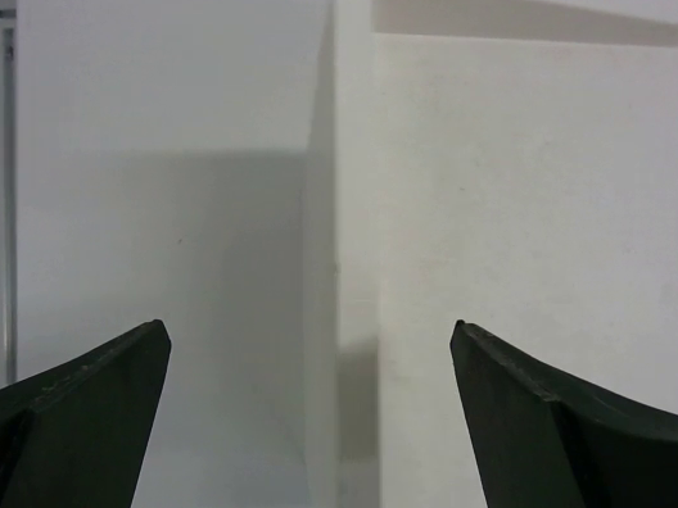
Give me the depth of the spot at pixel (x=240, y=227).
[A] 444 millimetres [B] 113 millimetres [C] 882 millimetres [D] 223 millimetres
A
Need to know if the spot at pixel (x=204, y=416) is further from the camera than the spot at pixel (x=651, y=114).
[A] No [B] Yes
B
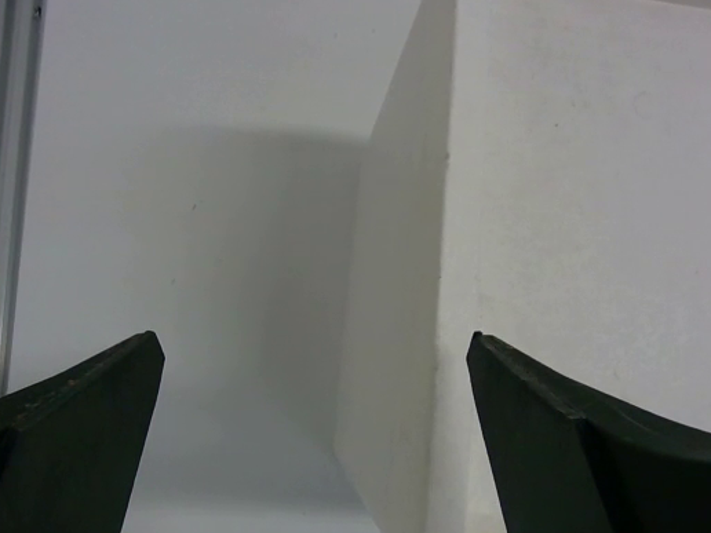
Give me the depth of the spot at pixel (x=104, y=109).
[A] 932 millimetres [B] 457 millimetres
B
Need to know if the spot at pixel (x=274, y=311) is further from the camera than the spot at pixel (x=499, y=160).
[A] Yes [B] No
A
